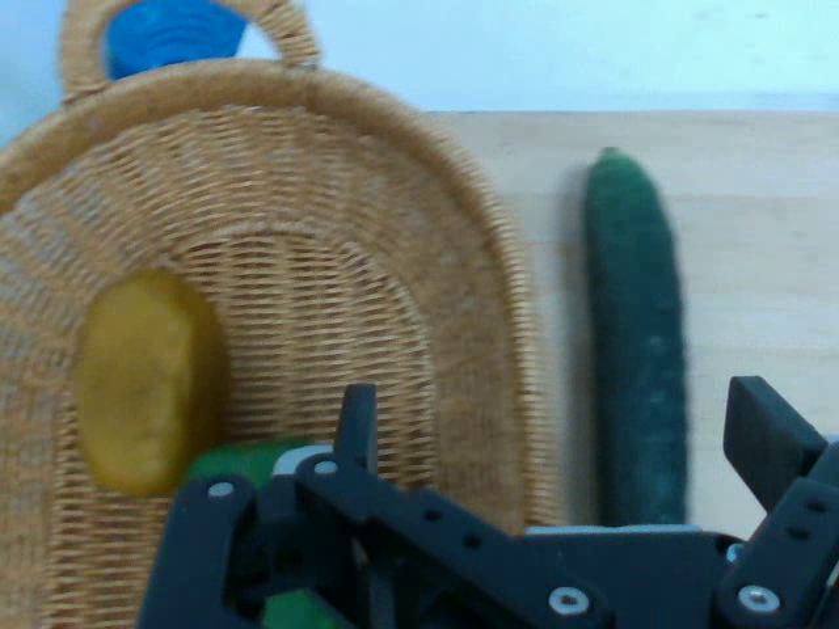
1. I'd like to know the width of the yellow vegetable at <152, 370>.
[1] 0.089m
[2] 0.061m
2
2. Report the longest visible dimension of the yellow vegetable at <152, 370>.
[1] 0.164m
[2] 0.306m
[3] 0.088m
3
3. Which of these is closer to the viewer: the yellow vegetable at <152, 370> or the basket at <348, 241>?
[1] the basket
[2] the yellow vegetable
2
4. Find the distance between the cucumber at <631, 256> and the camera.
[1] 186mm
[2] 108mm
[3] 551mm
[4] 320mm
4
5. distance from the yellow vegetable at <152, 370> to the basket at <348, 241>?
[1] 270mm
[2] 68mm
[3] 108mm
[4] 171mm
3
